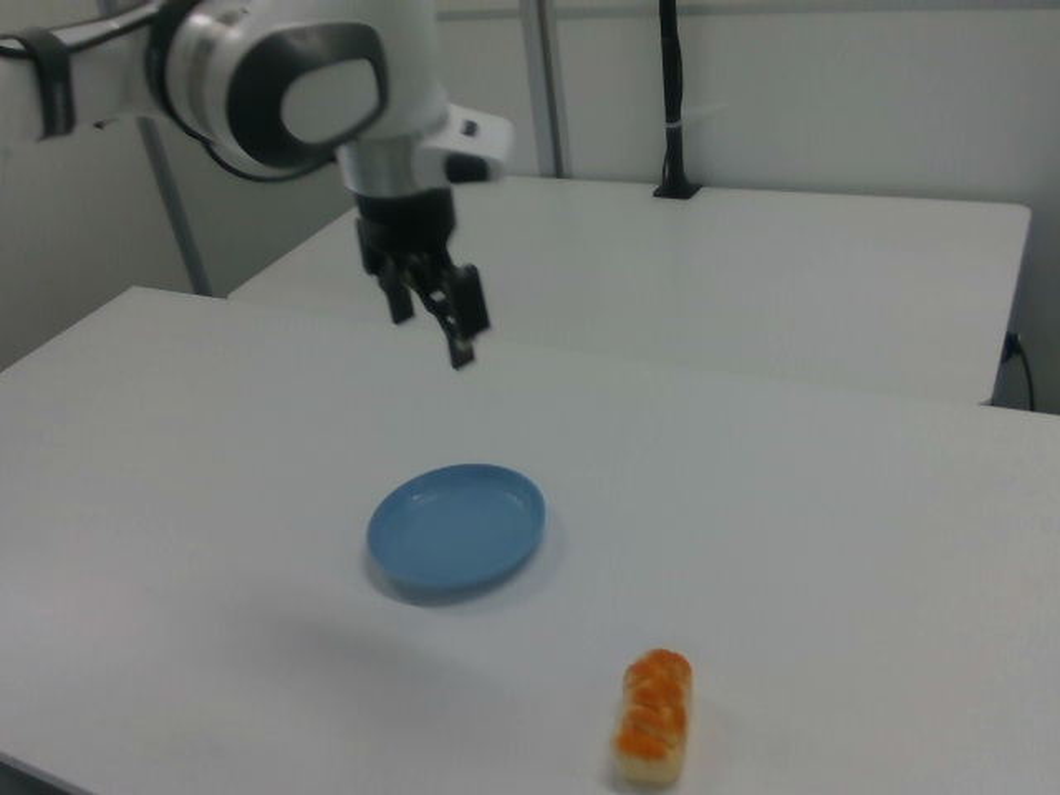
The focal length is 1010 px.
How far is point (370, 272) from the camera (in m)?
0.884
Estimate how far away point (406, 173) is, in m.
0.726
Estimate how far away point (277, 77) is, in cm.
60.8
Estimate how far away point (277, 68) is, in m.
0.607
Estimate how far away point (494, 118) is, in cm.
75.6
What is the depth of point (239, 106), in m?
0.612
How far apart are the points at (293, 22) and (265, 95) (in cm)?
5.0
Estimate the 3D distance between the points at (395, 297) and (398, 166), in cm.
18.5
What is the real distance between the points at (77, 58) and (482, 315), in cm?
33.3
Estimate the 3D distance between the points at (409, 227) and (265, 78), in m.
0.181
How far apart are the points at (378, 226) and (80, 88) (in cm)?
22.2
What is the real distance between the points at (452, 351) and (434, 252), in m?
0.090
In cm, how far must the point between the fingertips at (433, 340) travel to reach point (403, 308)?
4.5
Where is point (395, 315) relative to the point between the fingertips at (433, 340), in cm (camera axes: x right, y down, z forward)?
-3.6, -2.3, 1.6
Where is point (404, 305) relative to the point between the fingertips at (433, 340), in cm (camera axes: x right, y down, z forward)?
-2.7, -3.2, 1.8
